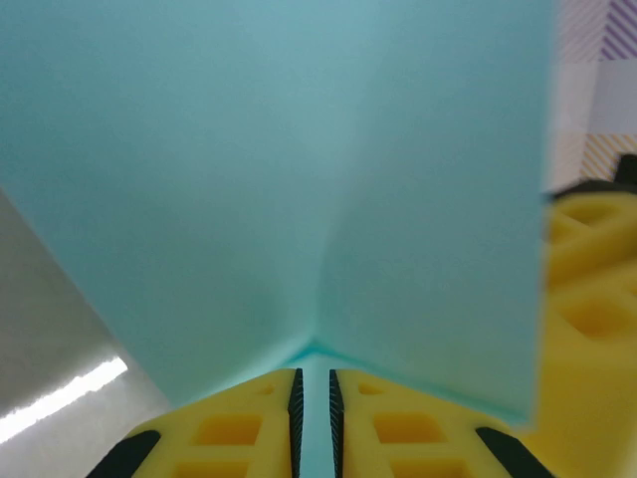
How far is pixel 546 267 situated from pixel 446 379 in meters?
0.035

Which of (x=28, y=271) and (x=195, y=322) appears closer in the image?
(x=28, y=271)

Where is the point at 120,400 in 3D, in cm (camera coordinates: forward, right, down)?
(10.2, -5.1, 4.2)

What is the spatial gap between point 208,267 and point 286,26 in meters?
0.075

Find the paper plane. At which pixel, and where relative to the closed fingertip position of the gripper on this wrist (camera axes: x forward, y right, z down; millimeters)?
[300,179], offset (40, -5, -56)

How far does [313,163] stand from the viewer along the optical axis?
135mm

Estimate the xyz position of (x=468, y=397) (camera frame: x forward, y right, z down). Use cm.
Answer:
(8.6, 3.4, 3.5)

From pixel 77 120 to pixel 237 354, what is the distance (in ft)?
0.269

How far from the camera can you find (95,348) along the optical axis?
0.094m

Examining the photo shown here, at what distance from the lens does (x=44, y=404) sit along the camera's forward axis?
0.089 m

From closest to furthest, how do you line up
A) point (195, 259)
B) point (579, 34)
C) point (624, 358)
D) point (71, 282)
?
1. point (624, 358)
2. point (71, 282)
3. point (195, 259)
4. point (579, 34)

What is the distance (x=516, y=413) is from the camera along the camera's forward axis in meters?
0.075

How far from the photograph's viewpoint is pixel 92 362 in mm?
94

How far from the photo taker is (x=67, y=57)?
3.07 inches

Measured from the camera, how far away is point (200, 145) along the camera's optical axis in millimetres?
103

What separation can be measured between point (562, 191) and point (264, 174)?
88 mm

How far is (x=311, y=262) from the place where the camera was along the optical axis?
0.475 ft

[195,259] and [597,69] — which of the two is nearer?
[195,259]
